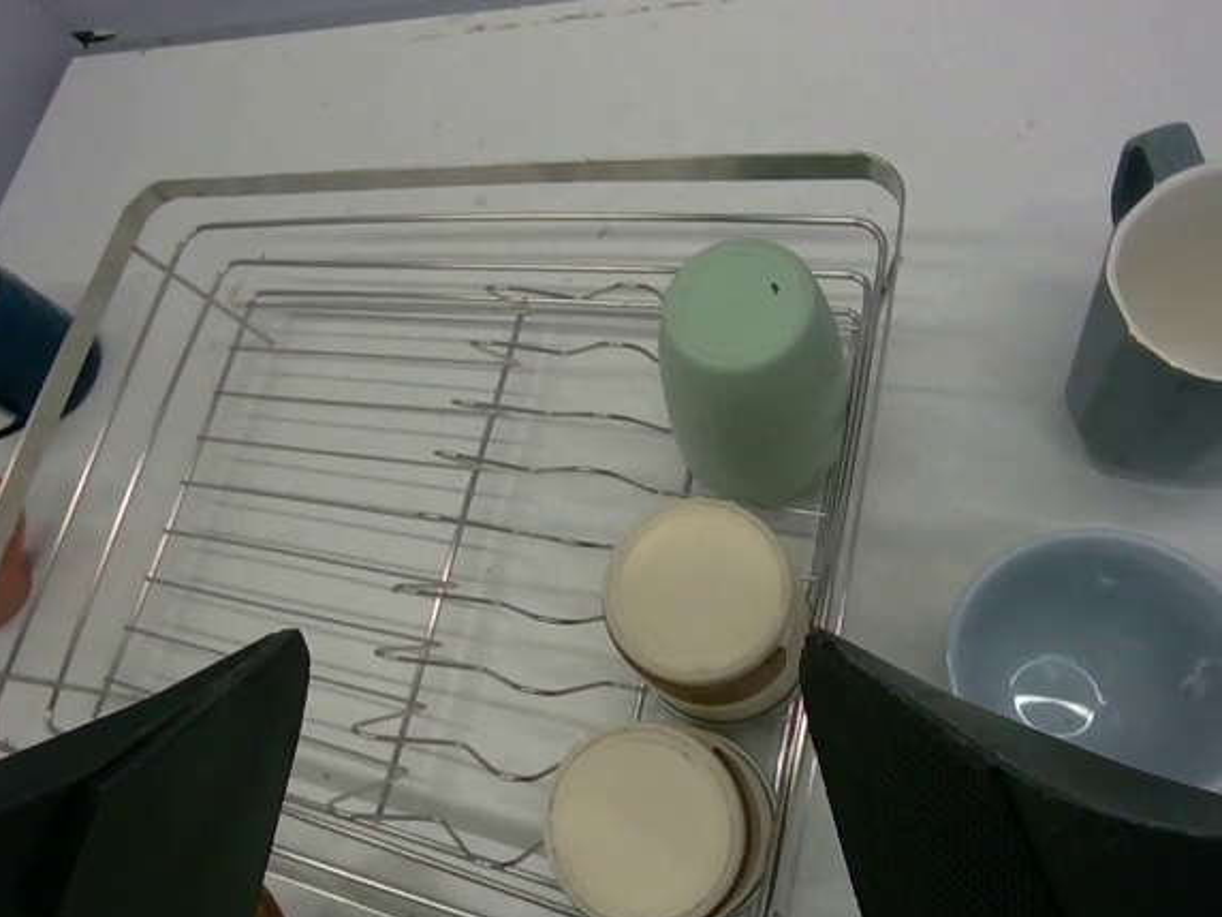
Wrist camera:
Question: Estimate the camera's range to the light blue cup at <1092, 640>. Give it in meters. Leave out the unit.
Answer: 0.300

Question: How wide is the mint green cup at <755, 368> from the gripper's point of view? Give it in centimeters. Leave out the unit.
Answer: 6.7

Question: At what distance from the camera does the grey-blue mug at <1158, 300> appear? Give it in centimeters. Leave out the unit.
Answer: 26.3

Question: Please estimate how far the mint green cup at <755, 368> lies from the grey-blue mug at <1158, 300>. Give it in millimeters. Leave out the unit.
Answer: 127

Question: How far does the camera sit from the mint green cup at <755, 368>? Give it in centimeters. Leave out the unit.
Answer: 28.0

